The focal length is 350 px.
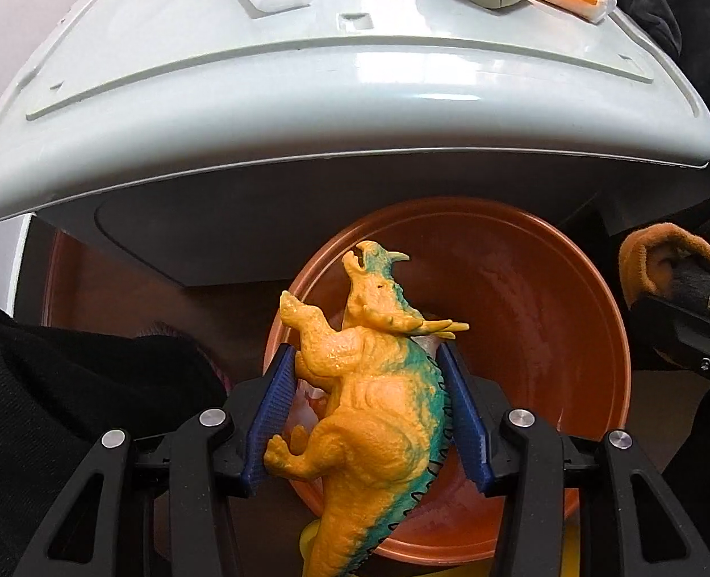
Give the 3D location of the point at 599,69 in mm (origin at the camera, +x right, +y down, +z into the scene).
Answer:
(172, -153, 165)

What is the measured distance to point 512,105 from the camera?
0.139m

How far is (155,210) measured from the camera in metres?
0.224

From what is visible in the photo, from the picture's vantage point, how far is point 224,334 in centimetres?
46.7

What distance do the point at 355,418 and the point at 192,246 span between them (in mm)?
280

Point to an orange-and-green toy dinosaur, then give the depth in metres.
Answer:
[366,410], 0.086 metres

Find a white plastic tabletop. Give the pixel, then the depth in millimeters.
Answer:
[309,69], 147 millimeters

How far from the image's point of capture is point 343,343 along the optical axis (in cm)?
9.9

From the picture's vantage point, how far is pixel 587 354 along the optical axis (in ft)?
0.734

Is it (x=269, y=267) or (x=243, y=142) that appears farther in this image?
(x=269, y=267)

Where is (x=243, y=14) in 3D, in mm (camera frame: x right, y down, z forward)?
(-76, -179, 169)

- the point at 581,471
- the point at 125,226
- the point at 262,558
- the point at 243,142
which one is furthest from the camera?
the point at 262,558

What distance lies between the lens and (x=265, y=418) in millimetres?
85

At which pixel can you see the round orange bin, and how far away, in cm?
(537,296), 25.0 cm

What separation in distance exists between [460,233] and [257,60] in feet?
0.568

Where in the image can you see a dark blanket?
(708,13)

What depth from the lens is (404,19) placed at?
0.544 feet

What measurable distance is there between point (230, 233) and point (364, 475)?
0.256 metres

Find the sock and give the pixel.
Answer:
[673,262]

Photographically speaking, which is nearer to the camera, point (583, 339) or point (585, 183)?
point (583, 339)

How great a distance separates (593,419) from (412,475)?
20.9 centimetres

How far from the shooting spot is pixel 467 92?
0.454 ft
